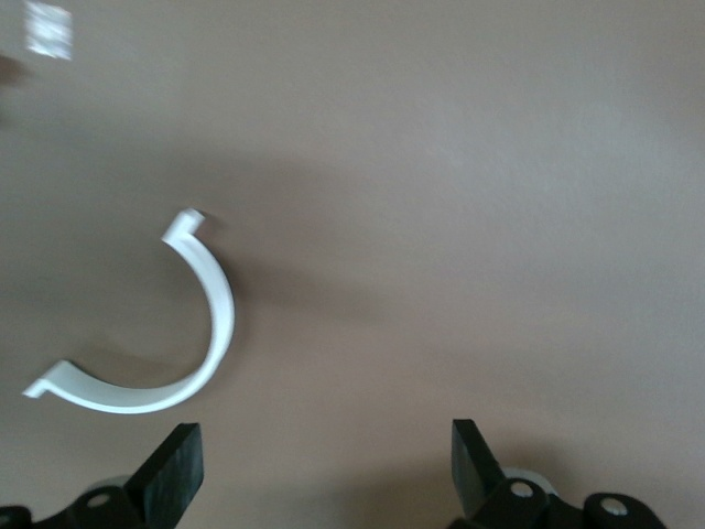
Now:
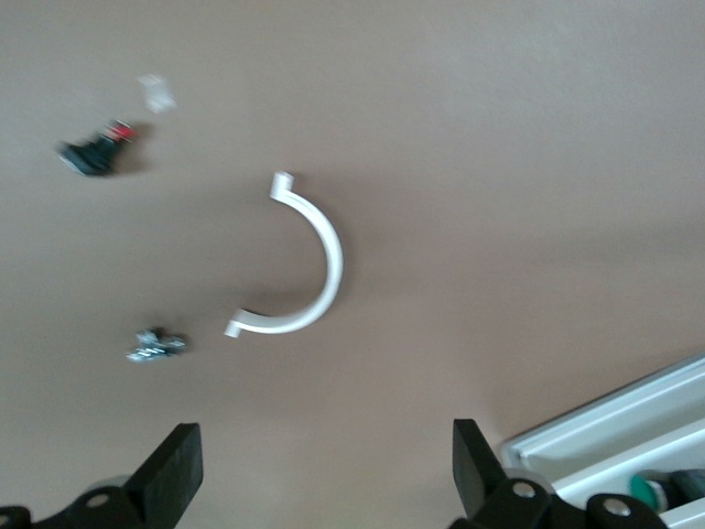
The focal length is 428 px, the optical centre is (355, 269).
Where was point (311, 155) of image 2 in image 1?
[238, 201]
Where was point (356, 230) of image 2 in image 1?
[262, 315]
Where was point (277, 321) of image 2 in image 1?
[110, 394]
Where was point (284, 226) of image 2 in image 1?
[168, 275]
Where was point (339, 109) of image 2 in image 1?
[297, 160]
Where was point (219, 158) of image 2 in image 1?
[110, 153]
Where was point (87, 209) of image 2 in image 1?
out of view
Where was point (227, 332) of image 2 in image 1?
[31, 383]
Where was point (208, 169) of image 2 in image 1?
[88, 161]
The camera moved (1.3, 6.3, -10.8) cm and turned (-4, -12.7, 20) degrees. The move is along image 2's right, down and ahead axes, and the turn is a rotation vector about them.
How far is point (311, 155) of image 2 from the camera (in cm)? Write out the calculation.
In image 1: (238, 201)
Lens distortion: small
With the camera's turn undone = (238, 201) rotated by (4, 12.7, -20) degrees = (313, 201)
Parallax in y = 201 − 155 = 46 px
Pixels from centre = 201 − 269 = -68 px
Depth = (focal length × move down − pixels from centre × move ahead) / parallax = (428 × 6.3 − (-68) × (-10.8)) / 46 = (2696.4 − 734.4) / 46 = 1962 / 46 = 42.7 cm
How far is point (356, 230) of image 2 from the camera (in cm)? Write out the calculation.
In image 1: (262, 315)
Lens distortion: small
With the camera's turn undone = (262, 315) rotated by (4, 12.7, -20) degrees = (372, 297)
Parallax in y = 297 − 230 = 67 px
Pixels from centre = 297 − 269 = 28 px
Depth = (focal length × move down − pixels from centre × move ahead) / parallax = (428 × 6.3 − 28 × (-10.8)) / 67 = (2696.4 − (-302.4)) / 67 = 2998.8 / 67 = 44.8 cm
